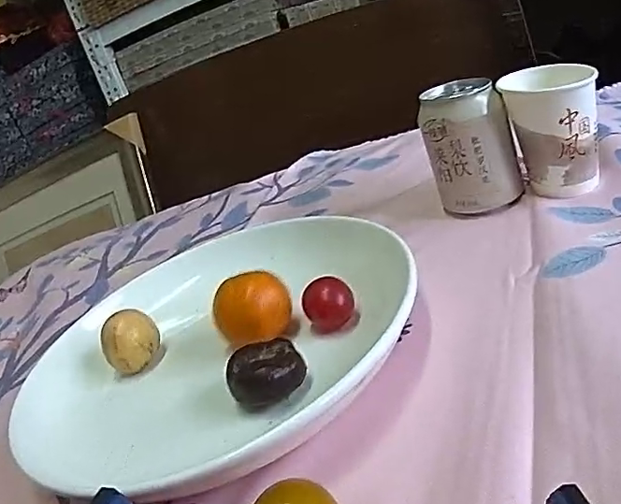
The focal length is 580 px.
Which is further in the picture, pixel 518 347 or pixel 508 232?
pixel 508 232

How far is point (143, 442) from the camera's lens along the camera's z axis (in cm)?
28.8

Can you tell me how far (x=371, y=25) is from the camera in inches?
43.43

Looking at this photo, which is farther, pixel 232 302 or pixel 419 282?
pixel 419 282

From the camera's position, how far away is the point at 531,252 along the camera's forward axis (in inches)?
12.97

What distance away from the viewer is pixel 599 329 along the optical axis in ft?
0.795

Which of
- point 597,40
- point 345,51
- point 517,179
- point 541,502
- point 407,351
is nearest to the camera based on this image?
point 541,502

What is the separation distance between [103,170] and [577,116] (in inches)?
45.31

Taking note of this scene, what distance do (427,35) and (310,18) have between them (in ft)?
0.848

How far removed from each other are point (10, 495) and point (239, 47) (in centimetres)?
106.0

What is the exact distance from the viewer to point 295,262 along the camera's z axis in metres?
0.404

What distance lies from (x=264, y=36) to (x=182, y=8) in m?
0.214

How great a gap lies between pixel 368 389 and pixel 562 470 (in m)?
0.110

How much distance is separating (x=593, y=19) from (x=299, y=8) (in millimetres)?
604

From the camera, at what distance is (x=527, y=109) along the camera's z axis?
14.07 inches

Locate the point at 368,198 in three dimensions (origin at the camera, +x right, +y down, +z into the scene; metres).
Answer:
(0.049, -0.047, 0.500)

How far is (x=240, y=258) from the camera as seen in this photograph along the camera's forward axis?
431mm

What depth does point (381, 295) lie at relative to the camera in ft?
1.040

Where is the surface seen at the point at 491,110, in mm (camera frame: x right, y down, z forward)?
(122, -100, 376)

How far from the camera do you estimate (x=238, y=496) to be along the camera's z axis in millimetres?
238

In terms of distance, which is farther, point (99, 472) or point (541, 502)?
point (99, 472)

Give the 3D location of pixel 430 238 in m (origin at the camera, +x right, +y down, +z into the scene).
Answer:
(0.084, -0.010, 0.399)

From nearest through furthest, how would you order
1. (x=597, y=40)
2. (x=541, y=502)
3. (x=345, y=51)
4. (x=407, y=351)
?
(x=541, y=502) < (x=407, y=351) < (x=597, y=40) < (x=345, y=51)
